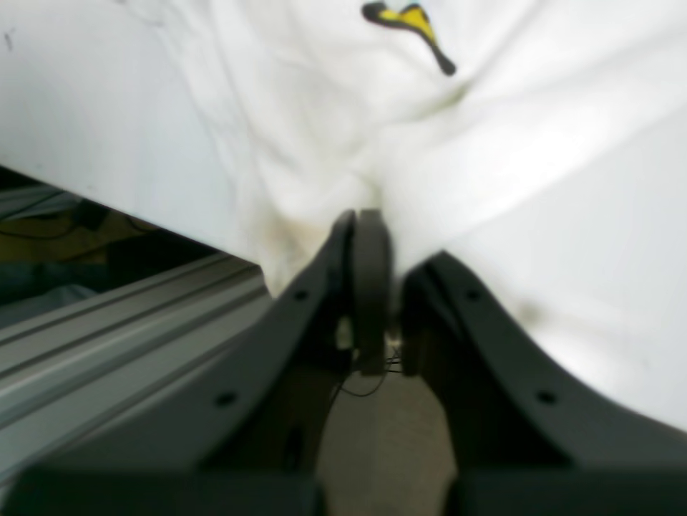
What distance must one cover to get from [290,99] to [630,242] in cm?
14.4

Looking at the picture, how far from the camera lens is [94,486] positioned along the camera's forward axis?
1.57 inches

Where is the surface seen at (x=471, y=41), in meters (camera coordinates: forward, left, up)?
(0.127, -0.043, 0.073)

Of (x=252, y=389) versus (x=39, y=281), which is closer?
(x=252, y=389)

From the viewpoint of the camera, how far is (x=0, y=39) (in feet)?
0.96

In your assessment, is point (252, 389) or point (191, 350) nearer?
point (252, 389)

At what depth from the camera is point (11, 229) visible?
106.4cm

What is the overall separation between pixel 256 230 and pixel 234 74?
7.2cm

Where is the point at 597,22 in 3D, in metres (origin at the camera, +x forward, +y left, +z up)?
(0.108, -0.076, 0.070)

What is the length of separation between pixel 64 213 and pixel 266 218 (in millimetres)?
1041

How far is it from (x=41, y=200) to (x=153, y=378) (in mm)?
934

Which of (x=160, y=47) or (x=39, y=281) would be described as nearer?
(x=160, y=47)

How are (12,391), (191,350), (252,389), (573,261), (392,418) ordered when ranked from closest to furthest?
(252,389) → (573,261) → (12,391) → (191,350) → (392,418)

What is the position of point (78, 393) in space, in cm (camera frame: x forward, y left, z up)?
(22.2, 13.8, -7.1)

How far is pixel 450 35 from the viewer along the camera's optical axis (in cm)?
13.0

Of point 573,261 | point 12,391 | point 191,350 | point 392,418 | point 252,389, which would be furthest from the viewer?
point 392,418

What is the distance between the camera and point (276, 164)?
170mm

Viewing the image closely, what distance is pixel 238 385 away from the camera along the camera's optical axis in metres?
0.06

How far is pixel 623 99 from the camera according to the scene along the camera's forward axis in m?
0.11

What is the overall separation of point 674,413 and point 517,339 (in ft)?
0.38

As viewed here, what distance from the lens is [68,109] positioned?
27.5cm

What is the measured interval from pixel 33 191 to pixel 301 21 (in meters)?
1.07

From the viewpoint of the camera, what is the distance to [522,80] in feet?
0.40
